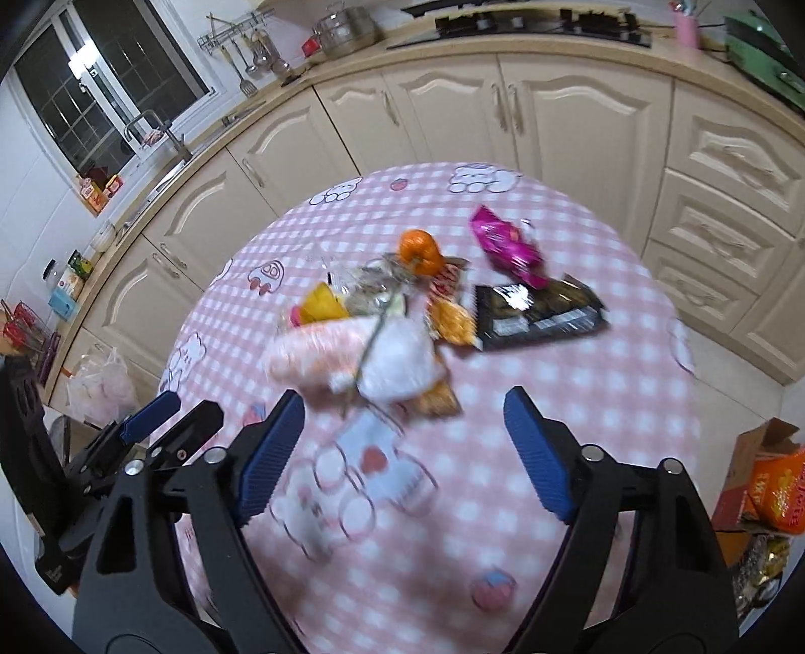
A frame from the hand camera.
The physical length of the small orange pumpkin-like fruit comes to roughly 4 cm.
